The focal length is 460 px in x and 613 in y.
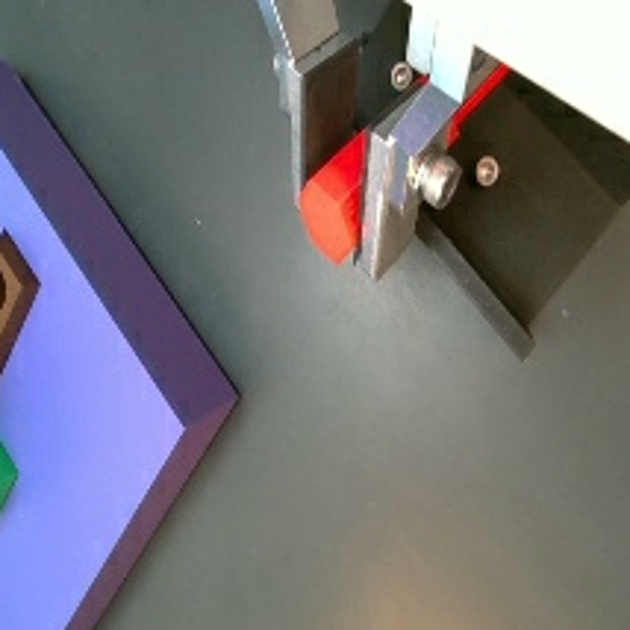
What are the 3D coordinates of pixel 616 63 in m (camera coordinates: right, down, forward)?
(0.040, -0.025, 0.060)

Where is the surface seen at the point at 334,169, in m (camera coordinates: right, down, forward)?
(0.006, -0.034, 0.145)

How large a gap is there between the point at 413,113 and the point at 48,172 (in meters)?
0.228

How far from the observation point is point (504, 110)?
0.644 feet

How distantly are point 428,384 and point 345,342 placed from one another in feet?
0.144

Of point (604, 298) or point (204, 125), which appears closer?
point (604, 298)

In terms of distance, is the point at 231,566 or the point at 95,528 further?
the point at 231,566

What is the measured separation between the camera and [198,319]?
10.59 inches

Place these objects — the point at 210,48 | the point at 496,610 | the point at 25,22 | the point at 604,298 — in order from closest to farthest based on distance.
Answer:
the point at 604,298, the point at 496,610, the point at 210,48, the point at 25,22

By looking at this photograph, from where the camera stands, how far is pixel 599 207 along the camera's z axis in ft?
0.610

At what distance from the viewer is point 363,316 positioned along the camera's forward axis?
23.3 centimetres

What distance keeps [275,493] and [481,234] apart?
15.1 centimetres

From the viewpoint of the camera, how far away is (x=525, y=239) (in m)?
0.197

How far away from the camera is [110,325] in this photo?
224mm

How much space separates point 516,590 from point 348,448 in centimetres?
9.4

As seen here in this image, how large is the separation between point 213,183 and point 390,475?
0.500 feet

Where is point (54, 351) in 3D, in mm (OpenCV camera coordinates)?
(-135, 14, 239)

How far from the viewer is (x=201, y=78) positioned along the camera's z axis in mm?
256

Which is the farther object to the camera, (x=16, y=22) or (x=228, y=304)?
(x=16, y=22)

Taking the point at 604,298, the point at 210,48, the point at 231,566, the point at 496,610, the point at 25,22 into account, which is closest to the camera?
the point at 604,298

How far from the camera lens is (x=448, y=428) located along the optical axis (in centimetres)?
22.2

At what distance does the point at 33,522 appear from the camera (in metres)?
0.255

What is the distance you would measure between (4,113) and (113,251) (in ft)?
0.295
